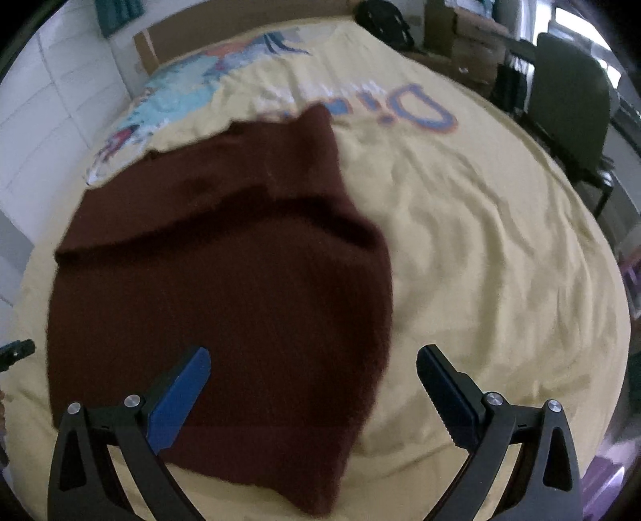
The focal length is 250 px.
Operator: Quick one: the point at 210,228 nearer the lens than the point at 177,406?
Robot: No.
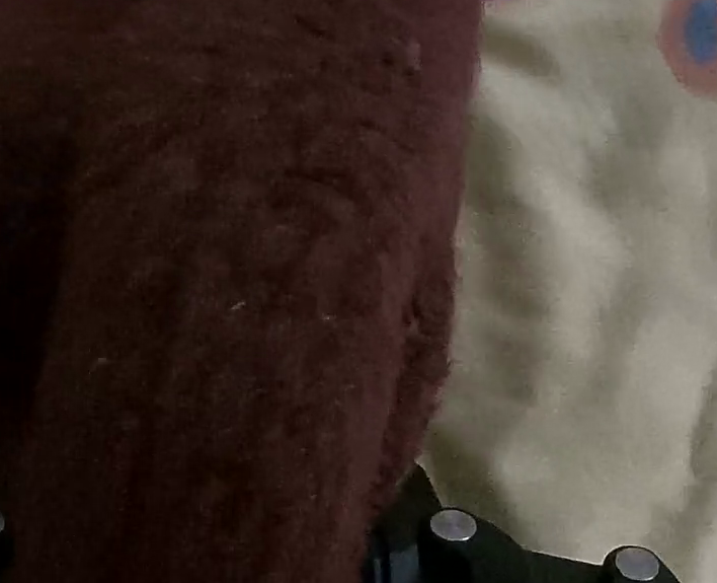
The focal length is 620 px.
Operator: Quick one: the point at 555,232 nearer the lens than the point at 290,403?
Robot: No.
